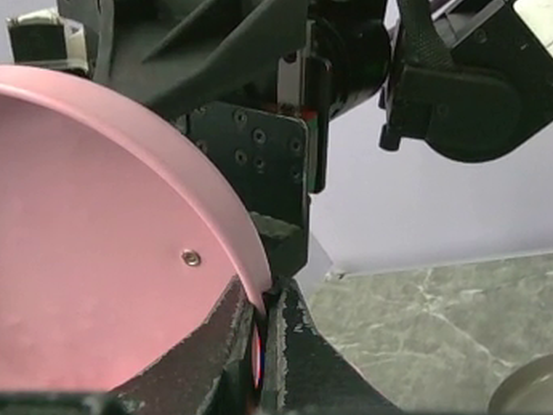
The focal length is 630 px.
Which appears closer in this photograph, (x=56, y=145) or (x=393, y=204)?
(x=56, y=145)

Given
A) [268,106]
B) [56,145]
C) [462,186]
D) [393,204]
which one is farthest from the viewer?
[393,204]

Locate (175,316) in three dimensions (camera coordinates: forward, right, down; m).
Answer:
(0.161, -0.026, 0.028)

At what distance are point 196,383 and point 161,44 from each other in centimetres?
11.6

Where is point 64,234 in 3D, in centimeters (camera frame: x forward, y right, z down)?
(15.9, -5.3, 0.7)

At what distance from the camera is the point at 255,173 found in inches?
8.98

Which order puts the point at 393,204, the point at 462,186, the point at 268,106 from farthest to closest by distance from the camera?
the point at 393,204 > the point at 462,186 > the point at 268,106

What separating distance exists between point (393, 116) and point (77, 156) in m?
0.165

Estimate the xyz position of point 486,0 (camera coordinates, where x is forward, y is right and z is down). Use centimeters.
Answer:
(27.9, 9.4, -9.3)

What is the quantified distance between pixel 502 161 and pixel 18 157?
0.722 m

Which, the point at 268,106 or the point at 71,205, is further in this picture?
the point at 268,106

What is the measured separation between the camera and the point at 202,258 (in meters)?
0.151

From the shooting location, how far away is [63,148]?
146 mm

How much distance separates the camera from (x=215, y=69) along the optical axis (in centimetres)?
16.0

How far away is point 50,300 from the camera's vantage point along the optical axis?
16.8 cm

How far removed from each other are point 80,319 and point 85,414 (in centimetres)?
14.2

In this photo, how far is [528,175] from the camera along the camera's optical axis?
2.548ft

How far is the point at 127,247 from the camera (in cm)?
15.6

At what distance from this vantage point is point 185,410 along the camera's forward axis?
72 millimetres

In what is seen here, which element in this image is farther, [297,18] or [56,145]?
[297,18]

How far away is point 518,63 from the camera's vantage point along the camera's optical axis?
265 mm

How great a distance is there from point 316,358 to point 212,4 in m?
0.125

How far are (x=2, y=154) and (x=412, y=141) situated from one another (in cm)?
72.9
